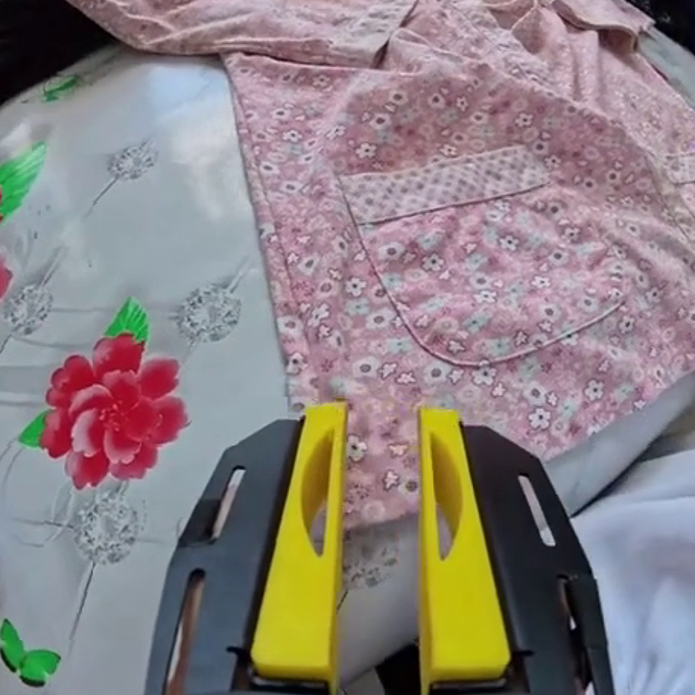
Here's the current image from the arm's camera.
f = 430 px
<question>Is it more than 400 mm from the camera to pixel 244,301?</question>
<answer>No</answer>
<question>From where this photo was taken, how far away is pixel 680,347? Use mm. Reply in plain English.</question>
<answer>Close to 299 mm.</answer>
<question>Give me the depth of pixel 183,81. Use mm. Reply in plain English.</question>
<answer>Estimated at 381 mm.</answer>
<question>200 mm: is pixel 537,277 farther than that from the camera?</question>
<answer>Yes</answer>
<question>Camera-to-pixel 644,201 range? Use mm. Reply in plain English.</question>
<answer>The camera is 337 mm from pixel 644,201.</answer>
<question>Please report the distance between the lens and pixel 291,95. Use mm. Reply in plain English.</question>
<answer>It's about 374 mm away.</answer>
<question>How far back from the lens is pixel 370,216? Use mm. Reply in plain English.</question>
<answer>I'd estimate 328 mm.</answer>
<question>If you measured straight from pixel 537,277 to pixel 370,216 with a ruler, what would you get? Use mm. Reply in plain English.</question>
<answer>They're about 139 mm apart.</answer>
